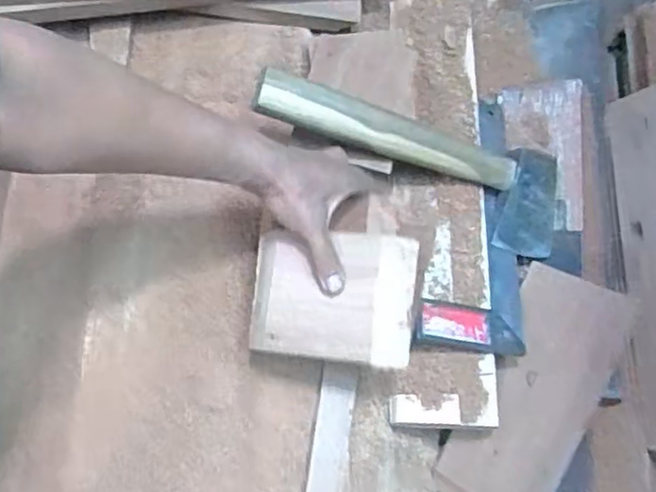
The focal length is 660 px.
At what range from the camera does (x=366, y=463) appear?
2.231ft

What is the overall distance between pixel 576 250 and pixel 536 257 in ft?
0.148

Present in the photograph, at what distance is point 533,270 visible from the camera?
732 millimetres

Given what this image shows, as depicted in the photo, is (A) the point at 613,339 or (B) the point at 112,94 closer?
(B) the point at 112,94

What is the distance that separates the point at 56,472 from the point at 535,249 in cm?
54.0

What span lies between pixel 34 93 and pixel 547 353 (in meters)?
0.552

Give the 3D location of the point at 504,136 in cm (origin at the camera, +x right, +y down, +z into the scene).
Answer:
(20.9, -13.0, 79.7)

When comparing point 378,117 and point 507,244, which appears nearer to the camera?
point 378,117

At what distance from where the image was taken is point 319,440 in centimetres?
66.6

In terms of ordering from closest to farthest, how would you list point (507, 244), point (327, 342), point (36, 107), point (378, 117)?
point (36, 107) < point (327, 342) < point (378, 117) < point (507, 244)

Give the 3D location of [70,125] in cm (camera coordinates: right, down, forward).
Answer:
(-16.3, -7.7, 41.0)

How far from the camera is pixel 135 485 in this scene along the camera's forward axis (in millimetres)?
640

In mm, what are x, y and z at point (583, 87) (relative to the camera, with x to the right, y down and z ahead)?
(295, -184, 776)

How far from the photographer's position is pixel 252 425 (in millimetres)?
664

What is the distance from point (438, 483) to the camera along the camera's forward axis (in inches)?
29.64

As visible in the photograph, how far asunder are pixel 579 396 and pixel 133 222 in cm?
49.3

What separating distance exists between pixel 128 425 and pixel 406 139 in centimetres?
39.6

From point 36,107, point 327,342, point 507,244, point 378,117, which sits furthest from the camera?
point 507,244

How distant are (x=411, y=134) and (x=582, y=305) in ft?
0.822

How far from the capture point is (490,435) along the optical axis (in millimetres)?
709

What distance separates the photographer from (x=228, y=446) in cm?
65.7

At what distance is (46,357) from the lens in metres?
0.672
